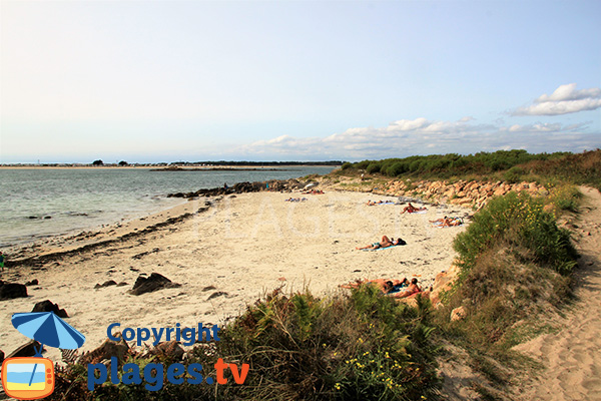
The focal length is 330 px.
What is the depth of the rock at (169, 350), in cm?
350.0
